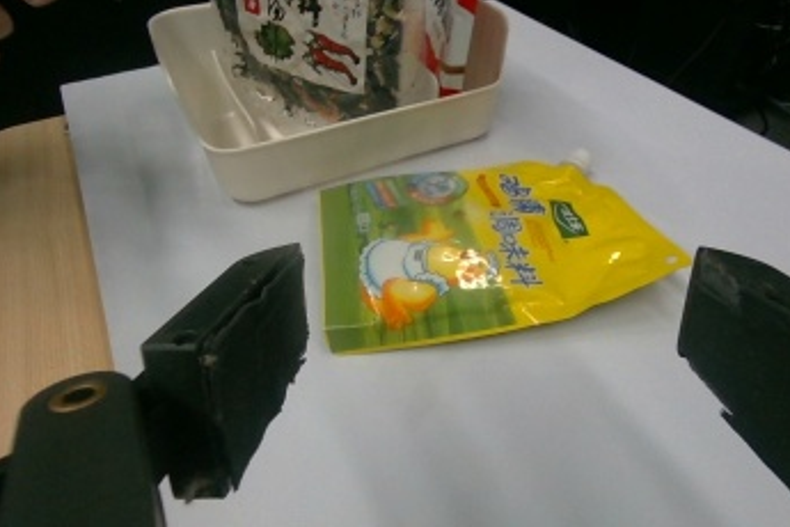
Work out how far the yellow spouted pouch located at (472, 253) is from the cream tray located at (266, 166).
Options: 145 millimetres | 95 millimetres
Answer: 145 millimetres
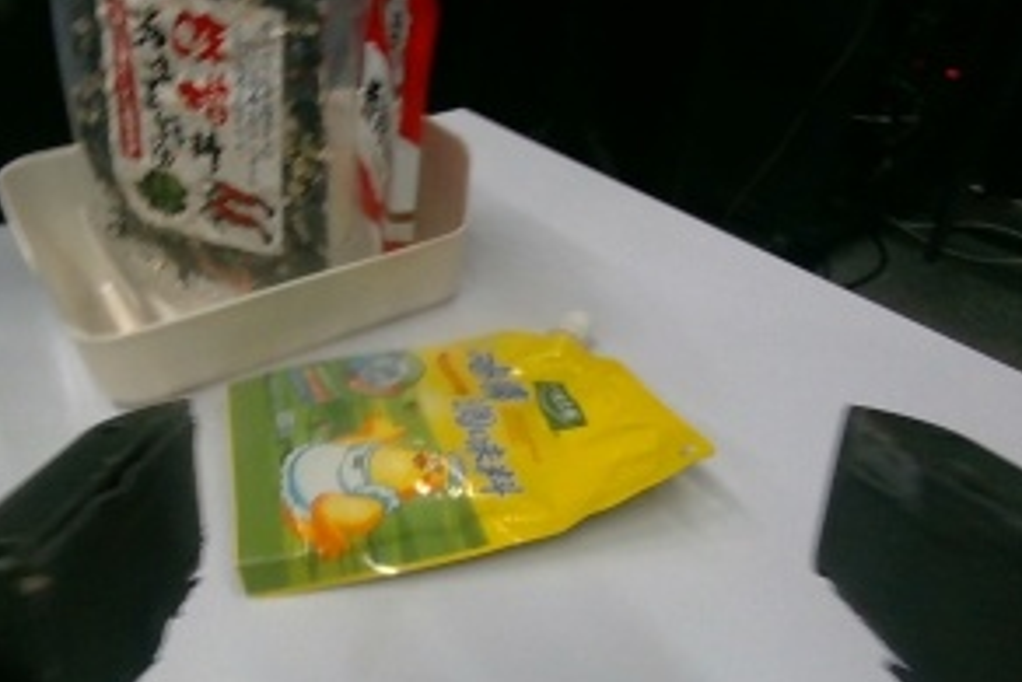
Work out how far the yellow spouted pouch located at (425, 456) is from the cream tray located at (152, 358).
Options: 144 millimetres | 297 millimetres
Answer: 144 millimetres
